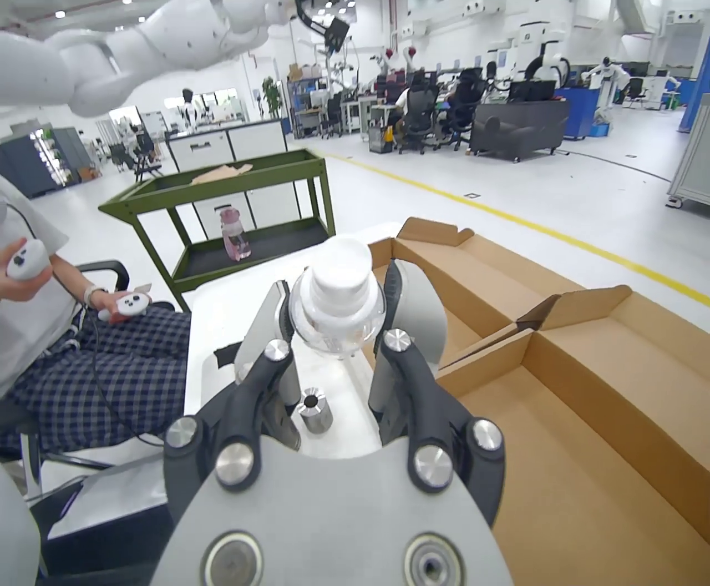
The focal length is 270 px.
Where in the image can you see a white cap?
(338, 264)

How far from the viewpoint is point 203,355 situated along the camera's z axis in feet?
1.59

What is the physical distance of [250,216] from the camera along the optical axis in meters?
2.05

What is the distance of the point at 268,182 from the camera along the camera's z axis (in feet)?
2.81

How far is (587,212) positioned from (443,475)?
2.62 meters

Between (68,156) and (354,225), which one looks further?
(68,156)

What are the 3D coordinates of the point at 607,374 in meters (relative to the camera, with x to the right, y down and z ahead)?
(0.296, 0.107, 0.271)

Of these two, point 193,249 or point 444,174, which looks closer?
point 193,249

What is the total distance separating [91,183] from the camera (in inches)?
203.06

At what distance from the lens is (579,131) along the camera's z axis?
3.28 m

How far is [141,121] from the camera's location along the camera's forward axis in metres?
5.07

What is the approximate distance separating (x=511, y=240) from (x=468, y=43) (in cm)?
491.6

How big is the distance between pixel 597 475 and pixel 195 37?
861 mm

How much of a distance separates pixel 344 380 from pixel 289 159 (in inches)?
39.21

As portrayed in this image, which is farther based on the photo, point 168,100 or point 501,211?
point 168,100

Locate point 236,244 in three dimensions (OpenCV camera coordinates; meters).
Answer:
(-0.463, -0.151, 1.143)

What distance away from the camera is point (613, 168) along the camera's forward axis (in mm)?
2474

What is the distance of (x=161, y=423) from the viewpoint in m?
0.53
